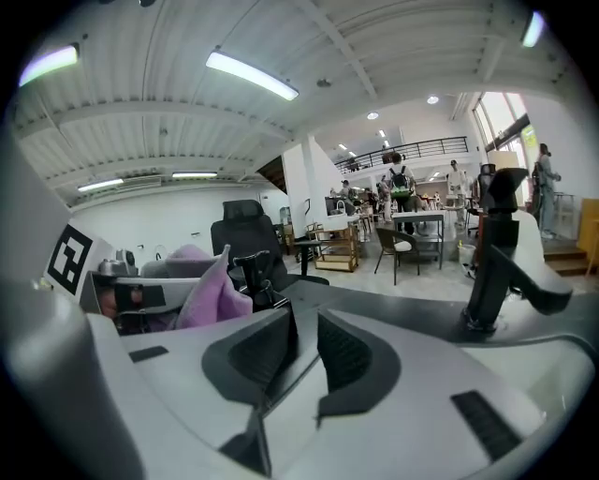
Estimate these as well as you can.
- farther object (the spot at (275, 124) | the spot at (419, 262)): The spot at (275, 124).
- measured distance the spot at (313, 213) to the spot at (366, 264): 1.4m.
- measured depth of the spot at (318, 219): 2.8m.
- camera range to the spot at (335, 186): 5.0m.
